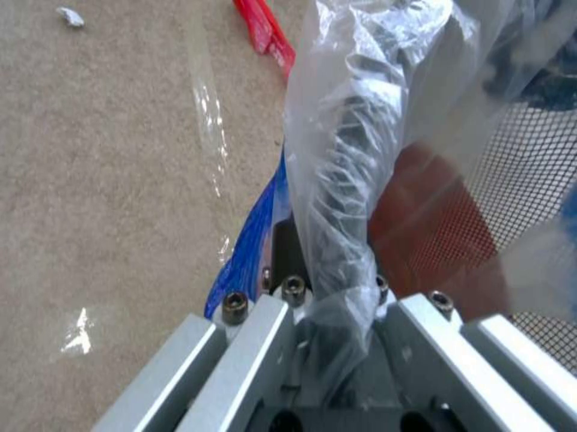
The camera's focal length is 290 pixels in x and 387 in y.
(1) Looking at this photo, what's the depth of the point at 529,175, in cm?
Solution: 17.8 centimeters
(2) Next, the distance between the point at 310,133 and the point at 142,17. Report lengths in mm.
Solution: 579 millimeters
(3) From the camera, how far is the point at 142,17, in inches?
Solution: 21.2 inches
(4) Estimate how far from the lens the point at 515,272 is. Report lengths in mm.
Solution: 196 millimeters
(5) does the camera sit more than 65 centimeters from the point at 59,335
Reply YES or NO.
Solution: NO
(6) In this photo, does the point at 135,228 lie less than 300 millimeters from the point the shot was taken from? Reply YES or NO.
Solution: NO
